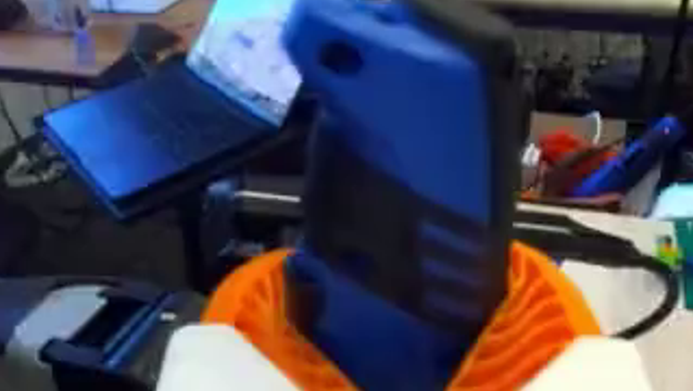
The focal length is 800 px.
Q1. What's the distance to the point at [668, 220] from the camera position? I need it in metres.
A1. 0.9 metres

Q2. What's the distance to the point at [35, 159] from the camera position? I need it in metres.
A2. 3.0 metres

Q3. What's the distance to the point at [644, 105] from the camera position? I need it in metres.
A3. 2.6 metres

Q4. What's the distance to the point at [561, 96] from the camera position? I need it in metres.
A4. 2.8 metres

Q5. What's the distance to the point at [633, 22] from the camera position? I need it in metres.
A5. 2.0 metres

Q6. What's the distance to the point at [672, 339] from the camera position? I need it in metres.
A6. 0.7 metres

